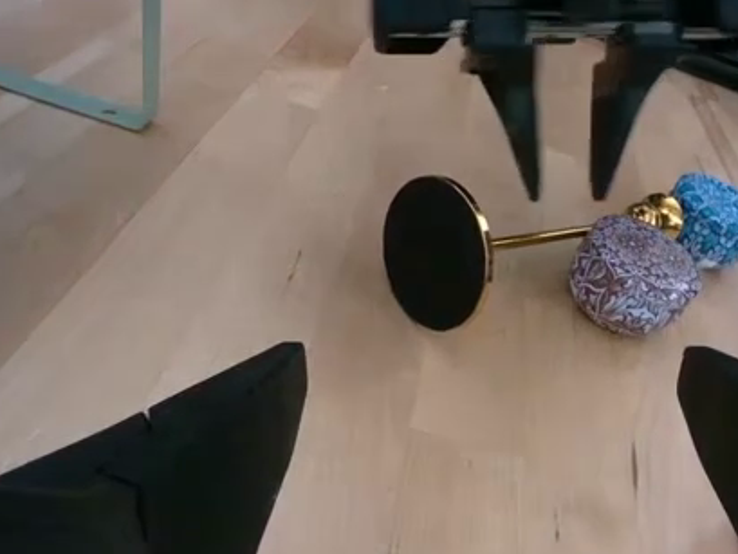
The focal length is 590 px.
Q1. Work out how far the point at column 213, row 318 is from the camera's viewpoint. I need it in centimetres.
A1. 24.7

Q2. Give me the depth of the point at column 284, row 69. I need it in centimetres.
A2. 41.1

Q3. From the point at column 249, row 60, how far is the point at column 213, row 318, in centimetres?
A3. 23.2

Q4. How far back from the lens is the point at column 249, row 60, in centimetres?
A4. 40.8

Q5. Of the point at column 628, row 239 and the point at column 500, row 56, is the latter farther from the camera?
A5. no

